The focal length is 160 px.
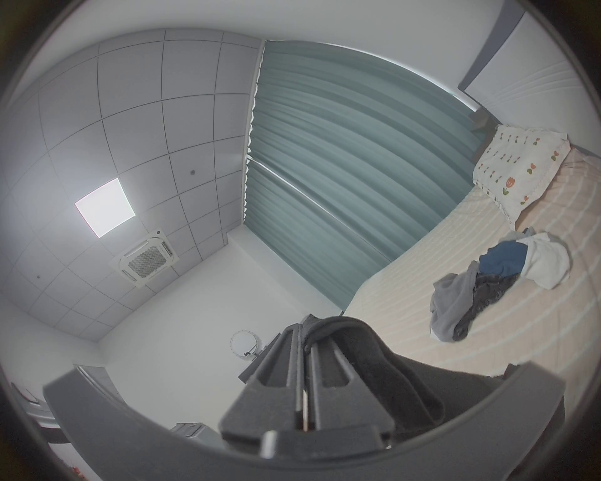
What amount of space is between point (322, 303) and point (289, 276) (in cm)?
82.6

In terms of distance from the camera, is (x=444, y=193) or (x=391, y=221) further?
(x=391, y=221)

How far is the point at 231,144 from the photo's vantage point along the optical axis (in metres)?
1.989

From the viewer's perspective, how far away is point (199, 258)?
3049 millimetres

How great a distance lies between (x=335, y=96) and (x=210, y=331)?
3.829 meters

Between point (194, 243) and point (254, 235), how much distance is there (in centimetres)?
124.1

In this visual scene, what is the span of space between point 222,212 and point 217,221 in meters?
0.194

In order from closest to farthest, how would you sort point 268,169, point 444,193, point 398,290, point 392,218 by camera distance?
point 398,290 < point 444,193 < point 392,218 < point 268,169

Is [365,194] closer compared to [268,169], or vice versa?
[365,194]

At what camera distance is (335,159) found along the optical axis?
1586 millimetres

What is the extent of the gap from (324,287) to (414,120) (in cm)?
274.8

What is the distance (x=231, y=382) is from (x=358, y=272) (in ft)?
9.285

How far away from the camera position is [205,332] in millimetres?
2471

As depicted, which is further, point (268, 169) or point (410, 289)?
point (268, 169)

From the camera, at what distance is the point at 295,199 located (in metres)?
2.241

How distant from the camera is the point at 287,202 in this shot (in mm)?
2359

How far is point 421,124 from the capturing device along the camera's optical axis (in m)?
0.935

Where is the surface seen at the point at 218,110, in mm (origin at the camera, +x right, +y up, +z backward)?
(-970, 1559, -1480)

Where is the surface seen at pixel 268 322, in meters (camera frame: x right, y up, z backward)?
(-0.598, -1.534, -2.858)

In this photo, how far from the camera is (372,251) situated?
1903mm

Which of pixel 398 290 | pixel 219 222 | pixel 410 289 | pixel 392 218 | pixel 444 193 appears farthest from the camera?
pixel 219 222

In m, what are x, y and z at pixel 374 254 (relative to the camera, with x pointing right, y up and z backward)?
(0.919, -0.162, -1.900)

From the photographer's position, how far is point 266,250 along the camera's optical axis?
331.4cm
